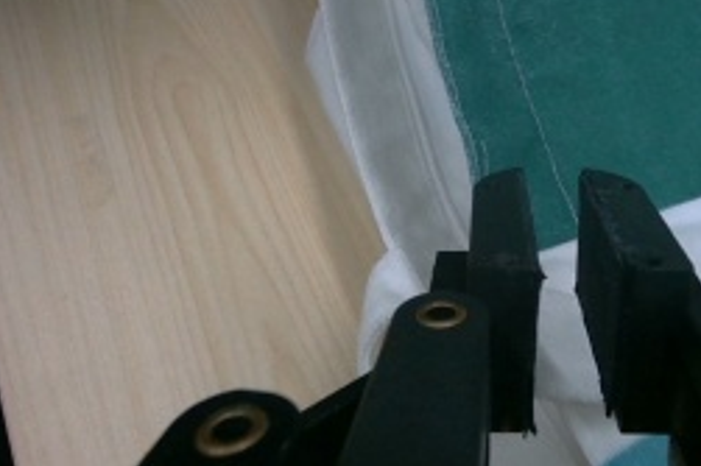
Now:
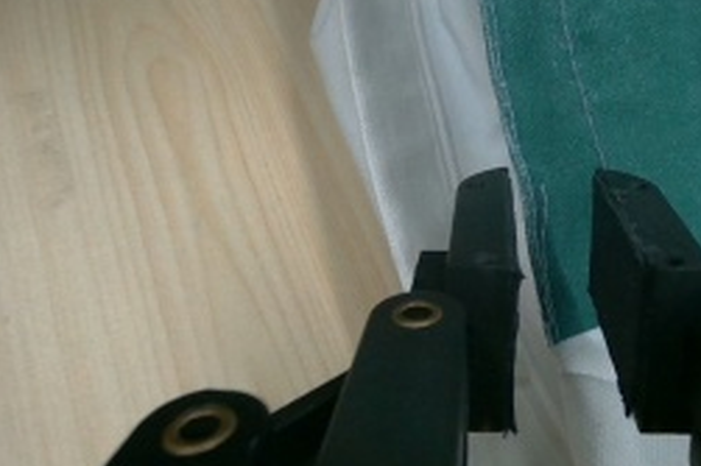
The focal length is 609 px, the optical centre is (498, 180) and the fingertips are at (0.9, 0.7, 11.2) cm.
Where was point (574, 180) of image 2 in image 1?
[512, 138]
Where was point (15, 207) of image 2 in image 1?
[69, 208]
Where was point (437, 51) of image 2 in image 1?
[411, 56]
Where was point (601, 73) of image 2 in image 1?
[535, 55]
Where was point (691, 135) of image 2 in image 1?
[614, 99]
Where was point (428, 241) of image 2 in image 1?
[407, 210]
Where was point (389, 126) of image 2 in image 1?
[371, 118]
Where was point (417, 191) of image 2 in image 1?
[396, 169]
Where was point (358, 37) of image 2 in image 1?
[341, 47]
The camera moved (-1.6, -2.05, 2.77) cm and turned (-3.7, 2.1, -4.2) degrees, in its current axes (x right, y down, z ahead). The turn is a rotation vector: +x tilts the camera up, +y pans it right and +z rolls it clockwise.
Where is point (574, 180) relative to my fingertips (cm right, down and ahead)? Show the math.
Same point in image 1: (512, 138)
Lens distortion: small
Corrected for the turn = (512, 138) rotated by (3.7, -2.1, 4.2) degrees = (494, 99)
Shift in y = 99 - 180 = -81 px
Pixels from centre = 99 - 180 = -81 px
Depth = (focal length * move down - pixels from centre * move ahead) / shift = (609 * (-2.05) - (-81) * 2.77) / (-81) = (-1248.45 - (-224.37)) / (-81) = -1024.08 / (-81) = 12.6 cm
Right of the camera = (x - centre x) * depth / focal length = (574 - 498) * 12.6 / 609 = 1.6 cm
Down from the camera = (y - centre y) * depth / focal length = (180 - 180) * 12.6 / 609 = 0.0 cm
Offset = (right, down, depth) - fingertips = (1.6, 0.0, 12.6) - (0.9, 0.7, 11.2) = (0.7, -0.7, 1.4) cm
Between the fingers? no
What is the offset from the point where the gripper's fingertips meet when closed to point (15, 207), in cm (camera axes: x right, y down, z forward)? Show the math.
Same point in image 1: (69, 208)
Lens distortion: small
Corrected for the turn = (69, 208) rotated by (3.7, -2.1, 4.2) degrees = (35, 136)
Shift in y = 136 - 207 = -71 px
Pixels from centre = 136 - 180 = -44 px
Depth = (focal length * move down - pixels from centre * move ahead) / shift = (609 * (-2.05) - (-44) * 2.77) / (-71) = (-1248.45 - (-121.88)) / (-71) = -1126.57 / (-71) = 15.9 cm
Right of the camera: about -12.8 cm
Down from the camera: about 0.7 cm
Offset = (right, down, depth) - fingertips = (-12.8, 0.7, 15.9) - (0.9, 0.7, 11.2) = (-13.7, 0.0, 4.7) cm
Between the fingers? no
